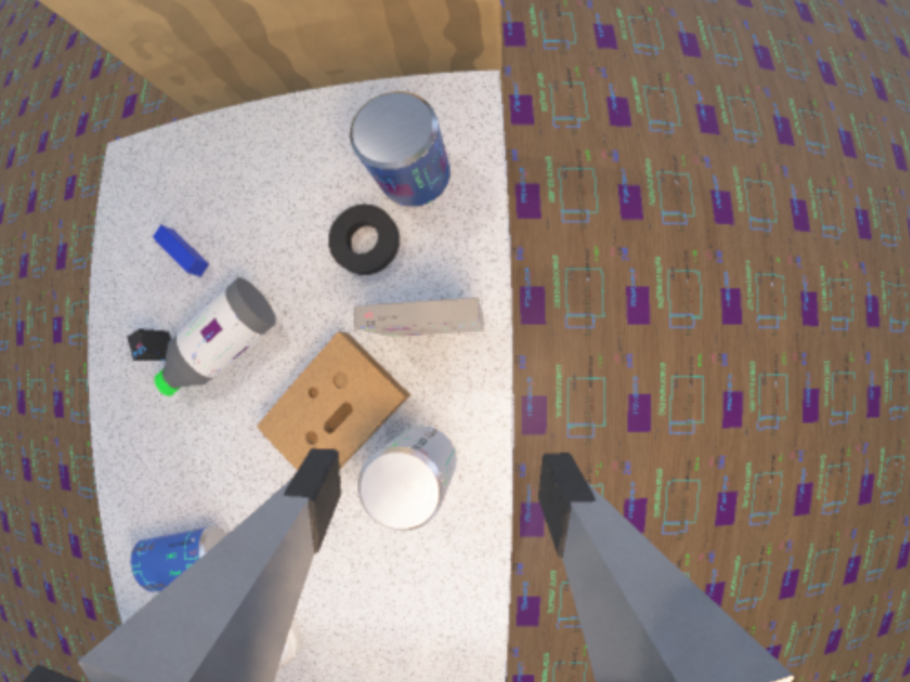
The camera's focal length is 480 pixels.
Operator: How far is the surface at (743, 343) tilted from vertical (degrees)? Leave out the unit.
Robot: 90
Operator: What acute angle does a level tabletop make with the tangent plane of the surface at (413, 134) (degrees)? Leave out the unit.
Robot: 0
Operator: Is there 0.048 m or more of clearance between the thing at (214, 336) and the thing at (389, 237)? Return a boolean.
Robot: true
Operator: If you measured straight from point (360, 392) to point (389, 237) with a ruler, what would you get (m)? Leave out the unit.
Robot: 0.150
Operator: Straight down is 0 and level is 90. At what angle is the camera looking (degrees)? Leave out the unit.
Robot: 6
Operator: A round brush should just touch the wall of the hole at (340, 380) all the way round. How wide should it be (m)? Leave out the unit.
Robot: 0.015
